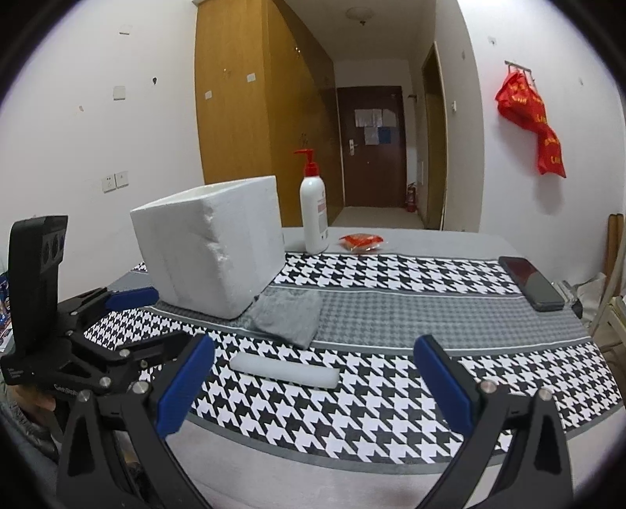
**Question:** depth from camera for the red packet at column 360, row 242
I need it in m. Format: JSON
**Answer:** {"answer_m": 0.442}

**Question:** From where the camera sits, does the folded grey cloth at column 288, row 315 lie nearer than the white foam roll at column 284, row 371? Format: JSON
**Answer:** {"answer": false}

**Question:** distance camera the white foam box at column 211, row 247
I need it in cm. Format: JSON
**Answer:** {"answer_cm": 24.9}

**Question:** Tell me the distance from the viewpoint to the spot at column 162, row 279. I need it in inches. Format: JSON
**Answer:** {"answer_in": 12.1}

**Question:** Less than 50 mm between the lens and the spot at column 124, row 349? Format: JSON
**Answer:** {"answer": false}

